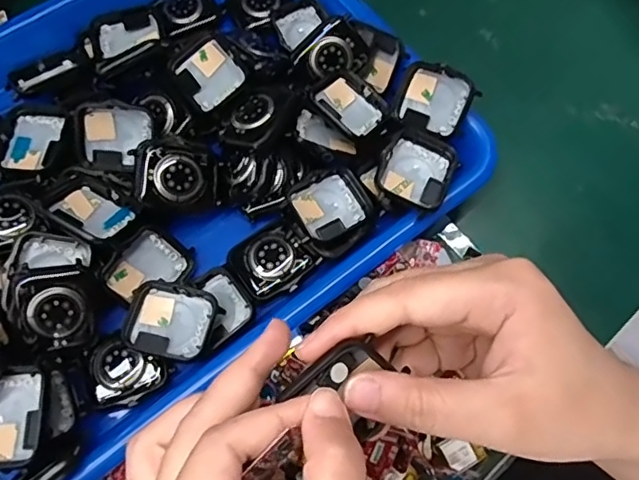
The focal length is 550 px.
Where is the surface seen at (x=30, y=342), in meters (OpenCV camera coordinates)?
(-0.133, 0.047, 0.254)

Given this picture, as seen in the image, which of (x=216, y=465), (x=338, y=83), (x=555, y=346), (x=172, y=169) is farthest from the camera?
(x=338, y=83)

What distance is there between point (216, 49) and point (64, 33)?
123 mm

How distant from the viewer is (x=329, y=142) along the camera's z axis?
0.309m

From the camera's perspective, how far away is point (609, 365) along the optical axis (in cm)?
20.2

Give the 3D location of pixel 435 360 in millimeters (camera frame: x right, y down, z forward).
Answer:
(49, 50, 230)

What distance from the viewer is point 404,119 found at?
1.041 feet

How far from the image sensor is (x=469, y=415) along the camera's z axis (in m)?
0.185

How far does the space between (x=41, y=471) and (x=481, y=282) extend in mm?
195

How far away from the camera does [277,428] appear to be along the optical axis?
17.9cm

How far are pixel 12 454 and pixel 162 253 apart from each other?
11.2cm

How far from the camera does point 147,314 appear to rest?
0.275 meters

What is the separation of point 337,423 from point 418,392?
0.100ft

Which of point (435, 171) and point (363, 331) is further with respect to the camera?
point (435, 171)

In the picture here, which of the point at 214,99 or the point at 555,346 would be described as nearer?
the point at 555,346

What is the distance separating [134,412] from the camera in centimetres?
26.4

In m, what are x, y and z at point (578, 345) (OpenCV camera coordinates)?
(0.091, 0.037, 0.194)

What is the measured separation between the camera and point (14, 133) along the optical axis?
0.991 ft

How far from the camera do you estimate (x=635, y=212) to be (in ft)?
1.125

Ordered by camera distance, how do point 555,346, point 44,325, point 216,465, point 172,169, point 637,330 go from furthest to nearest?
point 637,330 → point 172,169 → point 44,325 → point 555,346 → point 216,465

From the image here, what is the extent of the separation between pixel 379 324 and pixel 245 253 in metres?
0.119

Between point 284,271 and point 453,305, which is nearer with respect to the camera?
point 453,305

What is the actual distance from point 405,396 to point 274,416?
45 mm
